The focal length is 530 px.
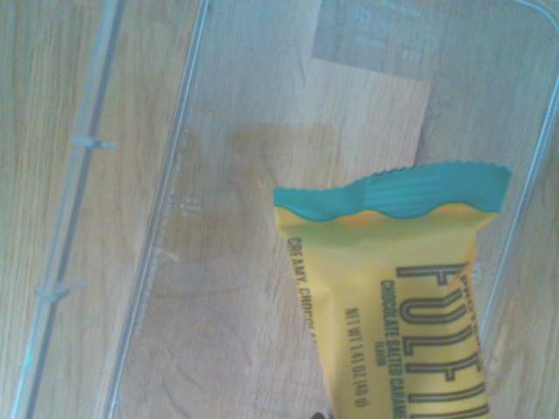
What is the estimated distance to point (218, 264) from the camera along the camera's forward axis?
222 mm

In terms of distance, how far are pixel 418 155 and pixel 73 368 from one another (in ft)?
0.557

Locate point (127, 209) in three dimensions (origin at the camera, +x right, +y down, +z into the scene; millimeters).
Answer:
(-62, 1, 214)

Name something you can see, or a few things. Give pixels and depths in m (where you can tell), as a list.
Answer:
- container [244,192]: 0.218 m
- protein bar [402,306]

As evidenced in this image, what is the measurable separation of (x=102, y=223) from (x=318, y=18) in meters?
0.119

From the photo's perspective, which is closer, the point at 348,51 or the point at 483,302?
the point at 348,51

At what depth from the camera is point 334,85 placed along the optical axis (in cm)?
21.5

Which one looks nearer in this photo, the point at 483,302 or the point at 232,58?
the point at 232,58

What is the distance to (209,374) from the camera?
0.230 meters

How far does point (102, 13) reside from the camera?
0.662 feet

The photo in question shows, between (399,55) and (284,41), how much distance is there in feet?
0.155

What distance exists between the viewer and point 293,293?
9.00 inches

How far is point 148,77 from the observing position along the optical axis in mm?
207

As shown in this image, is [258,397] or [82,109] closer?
[82,109]

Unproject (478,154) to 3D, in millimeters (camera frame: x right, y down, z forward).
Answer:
(84, -21, 226)

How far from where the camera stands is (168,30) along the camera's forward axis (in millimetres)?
205

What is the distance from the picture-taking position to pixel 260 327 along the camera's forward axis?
22.9 centimetres

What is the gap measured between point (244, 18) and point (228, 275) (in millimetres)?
104
